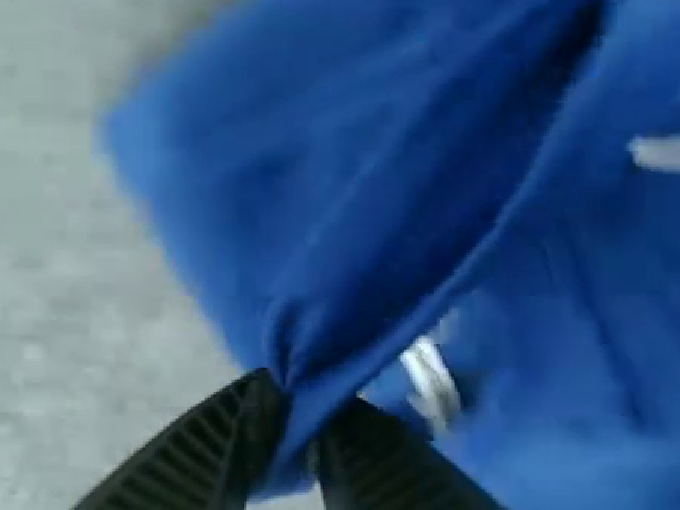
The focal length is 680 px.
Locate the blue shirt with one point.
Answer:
[453,211]

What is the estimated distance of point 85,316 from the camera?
0.216 metres

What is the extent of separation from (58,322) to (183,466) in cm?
13.6

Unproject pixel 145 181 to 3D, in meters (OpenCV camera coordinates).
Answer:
(-0.053, -0.020, 0.184)

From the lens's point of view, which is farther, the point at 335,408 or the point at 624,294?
the point at 624,294

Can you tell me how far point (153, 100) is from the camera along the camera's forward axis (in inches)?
7.10

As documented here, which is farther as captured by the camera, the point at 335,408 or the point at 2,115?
the point at 2,115

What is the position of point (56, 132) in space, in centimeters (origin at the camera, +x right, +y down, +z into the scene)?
(-8.6, -3.7, 20.7)

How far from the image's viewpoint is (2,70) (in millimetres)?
208

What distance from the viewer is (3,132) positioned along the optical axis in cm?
21.1

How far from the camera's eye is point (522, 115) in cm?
16.3

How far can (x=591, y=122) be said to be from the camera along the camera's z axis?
15.5 centimetres

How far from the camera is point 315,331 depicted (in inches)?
5.30

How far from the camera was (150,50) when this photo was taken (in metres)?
0.197

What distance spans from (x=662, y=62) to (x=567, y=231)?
0.043m

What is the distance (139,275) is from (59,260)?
2.7 centimetres

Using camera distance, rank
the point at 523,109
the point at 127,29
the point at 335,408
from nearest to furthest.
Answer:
the point at 335,408 < the point at 523,109 < the point at 127,29

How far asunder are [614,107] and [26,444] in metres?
0.208
